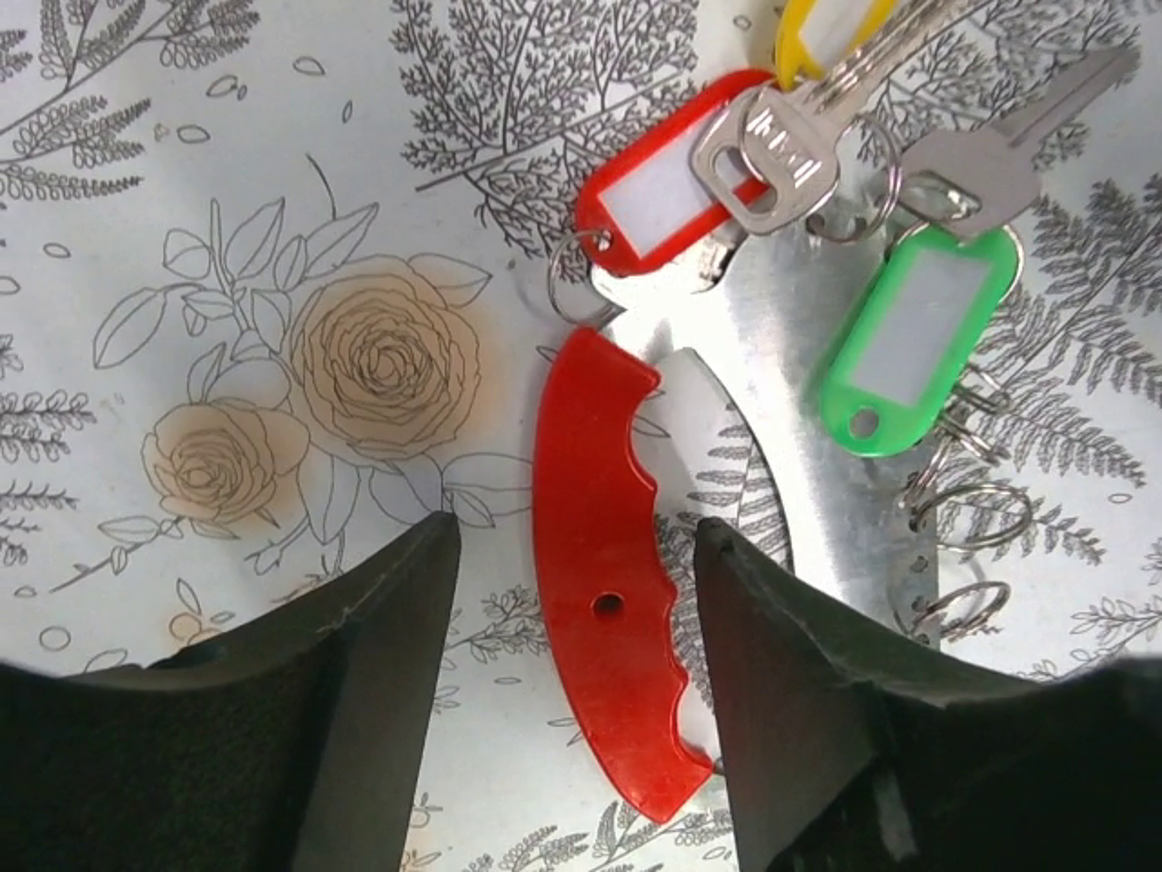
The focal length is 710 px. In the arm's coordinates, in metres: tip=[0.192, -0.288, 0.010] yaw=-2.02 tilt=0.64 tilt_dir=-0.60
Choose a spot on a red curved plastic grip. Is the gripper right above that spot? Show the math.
Red curved plastic grip: at (609, 600)
Where the gripper would land: (567, 533)
Offset right in the image ~ 0.009 m
Offset up in the image ~ -0.016 m
Image right, in the arm's axes = (cos(yaw), sin(yaw)) = (cos(-2.02), sin(-2.02)) = (-0.434, -0.901)
Image up, in the arm's axes = (-sin(yaw), cos(yaw)) = (0.901, -0.434)
Move = offset right * image right + offset up * image up = 0.009 * (-0.434, -0.901) + (-0.016) * (0.901, -0.434) = (-0.018, -0.001) m
Target = tip + move = (0.192, -0.288) + (-0.018, -0.001) = (0.174, -0.289) m
Distance to move = sqrt((-0.018)**2 + (-0.001)**2) = 0.018 m
Lined up (within 0.02 m)? 0.018 < 0.02, so yes
